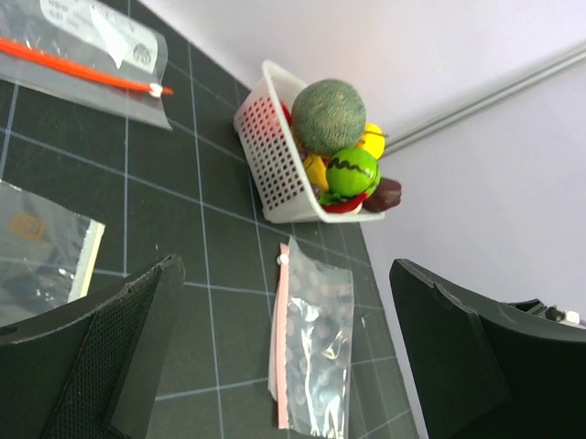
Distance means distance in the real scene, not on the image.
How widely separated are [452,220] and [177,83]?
685 mm

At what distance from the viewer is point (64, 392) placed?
7.2cm

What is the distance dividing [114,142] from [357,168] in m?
0.31

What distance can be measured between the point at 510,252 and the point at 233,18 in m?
0.73

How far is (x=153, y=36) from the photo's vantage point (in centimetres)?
44.6

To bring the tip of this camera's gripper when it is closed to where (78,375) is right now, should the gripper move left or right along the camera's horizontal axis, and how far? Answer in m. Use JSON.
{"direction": "left", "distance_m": 0.043}

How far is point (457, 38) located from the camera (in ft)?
2.33

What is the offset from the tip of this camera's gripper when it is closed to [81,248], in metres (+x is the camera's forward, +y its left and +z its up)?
(0.150, 0.175, -0.004)

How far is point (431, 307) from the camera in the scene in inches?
4.19

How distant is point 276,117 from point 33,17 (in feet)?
0.93

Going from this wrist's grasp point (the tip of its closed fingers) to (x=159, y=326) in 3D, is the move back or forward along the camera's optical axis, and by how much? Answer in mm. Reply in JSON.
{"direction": "back", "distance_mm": 26}

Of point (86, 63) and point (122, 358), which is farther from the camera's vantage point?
point (86, 63)

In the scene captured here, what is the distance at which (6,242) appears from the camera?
0.25m

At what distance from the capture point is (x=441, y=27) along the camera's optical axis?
2.228ft

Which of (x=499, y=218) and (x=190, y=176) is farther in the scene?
(x=499, y=218)

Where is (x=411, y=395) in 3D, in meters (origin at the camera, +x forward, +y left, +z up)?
(0.777, -0.256, -0.379)

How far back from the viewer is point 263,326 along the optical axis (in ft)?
1.51

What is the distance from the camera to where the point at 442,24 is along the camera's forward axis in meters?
0.67

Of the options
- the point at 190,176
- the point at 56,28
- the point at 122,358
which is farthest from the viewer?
the point at 190,176

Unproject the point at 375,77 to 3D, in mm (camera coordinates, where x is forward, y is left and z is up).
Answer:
(764, -175, 308)

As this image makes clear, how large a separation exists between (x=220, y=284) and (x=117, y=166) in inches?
6.70

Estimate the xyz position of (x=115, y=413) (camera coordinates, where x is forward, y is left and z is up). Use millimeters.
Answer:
(92, 46, -50)

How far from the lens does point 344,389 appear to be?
56.1 cm

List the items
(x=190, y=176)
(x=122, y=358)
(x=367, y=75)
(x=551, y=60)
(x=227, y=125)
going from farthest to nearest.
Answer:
1. (x=551, y=60)
2. (x=367, y=75)
3. (x=227, y=125)
4. (x=190, y=176)
5. (x=122, y=358)

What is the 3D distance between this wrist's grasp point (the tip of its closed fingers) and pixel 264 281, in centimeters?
35.5

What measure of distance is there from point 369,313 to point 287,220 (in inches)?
13.40

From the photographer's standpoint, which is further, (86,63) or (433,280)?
(86,63)
